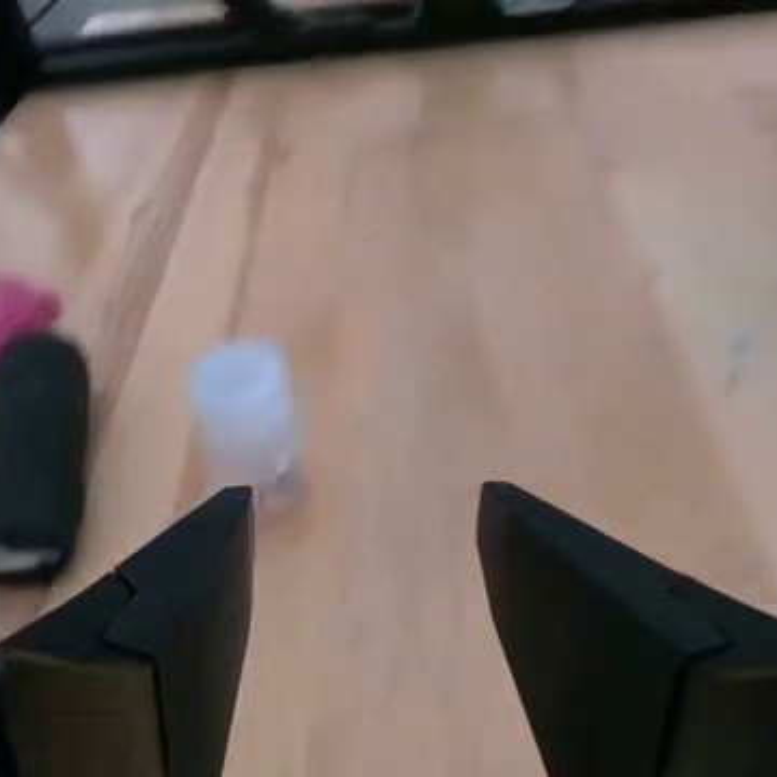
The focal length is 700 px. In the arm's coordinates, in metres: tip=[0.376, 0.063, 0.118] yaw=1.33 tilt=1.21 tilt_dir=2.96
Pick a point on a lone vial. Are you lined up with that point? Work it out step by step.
Lone vial: at (247, 411)
Spot straight below the gripper: below the image
Gap right in the image ~ -0.036 m
Gap up in the image ~ 0.089 m
Image right, in the arm's axes = (cos(yaw), sin(yaw)) = (cos(1.33), sin(1.33)) = (0.238, 0.971)
Image up, in the arm's axes = (-sin(yaw), cos(yaw)) = (-0.971, 0.238)
Move = gap right * image right + gap up * image up = -0.036 * (0.238, 0.971) + 0.089 * (-0.971, 0.238) = (-0.095, -0.014) m
New position = tip + move = (0.376, 0.063) + (-0.095, -0.014) = (0.281, 0.049) m
Distance to move = sqrt((-0.095)**2 + (-0.014)**2) = 0.096 m
Lined up (within 0.02 m)? 0.096 >= 0.02, so no
